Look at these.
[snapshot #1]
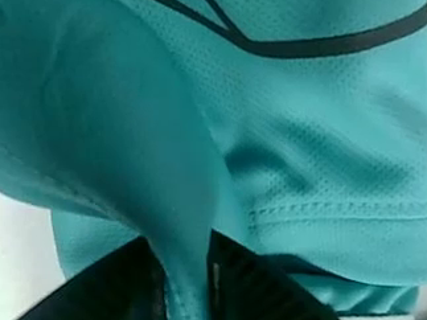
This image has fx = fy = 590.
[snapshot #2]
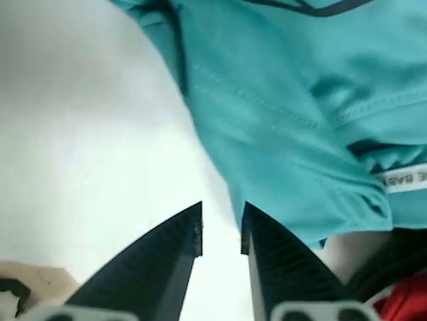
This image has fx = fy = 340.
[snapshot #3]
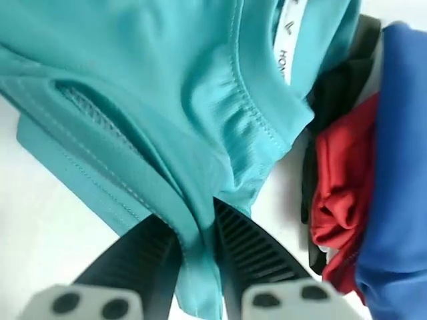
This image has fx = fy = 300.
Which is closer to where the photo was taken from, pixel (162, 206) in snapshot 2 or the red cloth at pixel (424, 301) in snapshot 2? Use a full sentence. Of pixel (162, 206) in snapshot 2 and the red cloth at pixel (424, 301) in snapshot 2, nearest the camera position is the red cloth at pixel (424, 301) in snapshot 2.
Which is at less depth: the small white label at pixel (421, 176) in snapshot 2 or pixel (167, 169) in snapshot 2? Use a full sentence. The small white label at pixel (421, 176) in snapshot 2 and pixel (167, 169) in snapshot 2 differ in depth, and the closer of them is the small white label at pixel (421, 176) in snapshot 2.
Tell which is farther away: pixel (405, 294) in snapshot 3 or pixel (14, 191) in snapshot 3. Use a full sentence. Ranking pixel (405, 294) in snapshot 3 and pixel (14, 191) in snapshot 3 by depth, the farther comes out as pixel (14, 191) in snapshot 3.
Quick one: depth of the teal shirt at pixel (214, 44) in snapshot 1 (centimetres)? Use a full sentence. Along the camera's viewing axis, the teal shirt at pixel (214, 44) in snapshot 1 is 14.0 cm out.
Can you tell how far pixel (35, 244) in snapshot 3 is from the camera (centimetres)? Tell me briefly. The camera depth at pixel (35, 244) in snapshot 3 is 18.2 cm.
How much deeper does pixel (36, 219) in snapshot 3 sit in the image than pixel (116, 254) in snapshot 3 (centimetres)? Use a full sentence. Along the optical axis, pixel (36, 219) in snapshot 3 is offset behind pixel (116, 254) in snapshot 3 by 8.6 cm.
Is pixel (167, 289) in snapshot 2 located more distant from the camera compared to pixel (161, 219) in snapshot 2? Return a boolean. false
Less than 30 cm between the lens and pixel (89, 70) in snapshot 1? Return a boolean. true
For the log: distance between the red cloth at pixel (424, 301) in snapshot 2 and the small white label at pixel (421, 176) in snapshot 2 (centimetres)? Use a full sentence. The distance from the red cloth at pixel (424, 301) in snapshot 2 to the small white label at pixel (421, 176) in snapshot 2 is 5.4 cm.
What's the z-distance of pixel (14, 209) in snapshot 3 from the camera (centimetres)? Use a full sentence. In camera coordinates, pixel (14, 209) in snapshot 3 has a depth of 17.7 cm.
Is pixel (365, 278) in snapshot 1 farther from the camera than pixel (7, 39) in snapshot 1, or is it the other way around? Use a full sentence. Between pixel (365, 278) in snapshot 1 and pixel (7, 39) in snapshot 1, the one lying at greater depth is pixel (365, 278) in snapshot 1.
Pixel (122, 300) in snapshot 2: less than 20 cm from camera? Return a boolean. true
